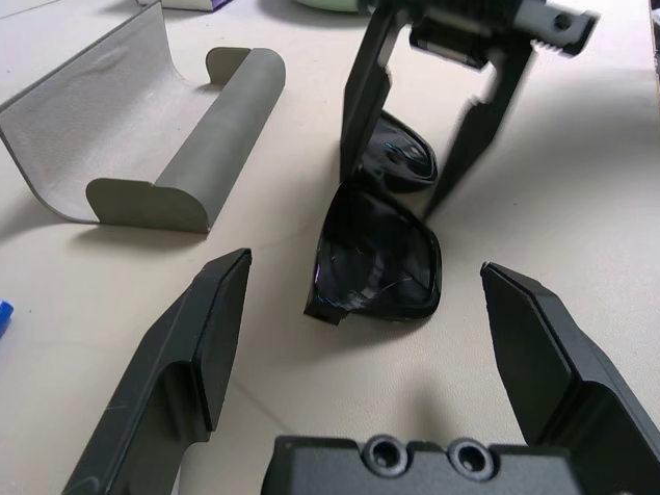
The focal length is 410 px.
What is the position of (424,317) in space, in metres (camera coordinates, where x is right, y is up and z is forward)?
(0.035, -0.026, 0.154)

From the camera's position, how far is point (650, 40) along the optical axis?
337mm

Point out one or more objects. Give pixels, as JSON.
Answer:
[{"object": "grey glasses case", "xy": [154, 132]}]

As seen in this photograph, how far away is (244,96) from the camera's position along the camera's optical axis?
0.231 metres

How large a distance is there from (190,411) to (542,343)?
0.075 meters

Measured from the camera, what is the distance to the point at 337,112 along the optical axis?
0.266 m

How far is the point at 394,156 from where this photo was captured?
0.703 ft

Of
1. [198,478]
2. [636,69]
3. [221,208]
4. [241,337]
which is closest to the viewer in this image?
[198,478]

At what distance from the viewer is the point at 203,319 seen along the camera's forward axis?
8.5 cm

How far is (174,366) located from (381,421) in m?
0.077

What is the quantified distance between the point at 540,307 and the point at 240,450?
9.4cm

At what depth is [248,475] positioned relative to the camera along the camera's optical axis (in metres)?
0.118

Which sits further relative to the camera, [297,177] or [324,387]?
[297,177]

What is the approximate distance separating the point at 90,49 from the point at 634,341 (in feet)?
0.902

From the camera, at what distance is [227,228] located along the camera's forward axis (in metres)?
0.193

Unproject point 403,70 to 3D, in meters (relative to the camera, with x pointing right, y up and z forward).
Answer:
(0.056, 0.136, 0.312)

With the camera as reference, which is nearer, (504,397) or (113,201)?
(504,397)

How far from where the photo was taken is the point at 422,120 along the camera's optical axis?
0.843 feet
